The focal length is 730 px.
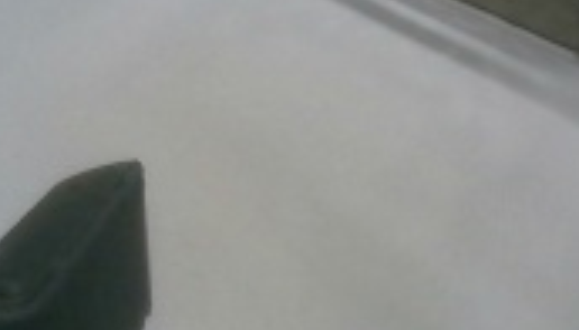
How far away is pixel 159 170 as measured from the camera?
246 millimetres

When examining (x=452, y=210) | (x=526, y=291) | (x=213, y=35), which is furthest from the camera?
(x=213, y=35)

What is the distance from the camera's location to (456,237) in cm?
20.7

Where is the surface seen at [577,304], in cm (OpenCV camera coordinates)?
(7.5, 3.6, 18.7)

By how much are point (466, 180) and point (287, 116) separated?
0.216 feet

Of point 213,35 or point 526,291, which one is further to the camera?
point 213,35

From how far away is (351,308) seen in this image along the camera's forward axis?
0.199 meters

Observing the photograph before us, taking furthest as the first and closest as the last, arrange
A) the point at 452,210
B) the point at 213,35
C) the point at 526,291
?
1. the point at 213,35
2. the point at 452,210
3. the point at 526,291

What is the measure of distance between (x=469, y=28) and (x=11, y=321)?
225mm

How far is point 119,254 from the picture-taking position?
0.087m

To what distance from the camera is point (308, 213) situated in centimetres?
22.2

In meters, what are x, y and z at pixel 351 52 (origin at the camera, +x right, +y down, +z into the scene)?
(0.023, -0.041, 0.265)

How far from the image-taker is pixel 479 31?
0.851 ft

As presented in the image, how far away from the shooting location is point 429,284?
19.9cm

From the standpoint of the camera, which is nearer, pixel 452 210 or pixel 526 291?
pixel 526 291

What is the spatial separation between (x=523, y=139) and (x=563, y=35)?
0.138 ft

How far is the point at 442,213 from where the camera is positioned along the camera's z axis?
21.3cm

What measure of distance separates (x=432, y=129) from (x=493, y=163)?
0.023 m

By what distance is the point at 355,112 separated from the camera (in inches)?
9.66

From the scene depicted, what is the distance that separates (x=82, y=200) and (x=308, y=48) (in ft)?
0.631

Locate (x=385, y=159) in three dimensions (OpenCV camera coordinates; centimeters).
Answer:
(3.0, -0.2, 23.0)

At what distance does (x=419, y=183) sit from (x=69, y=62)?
15.2cm
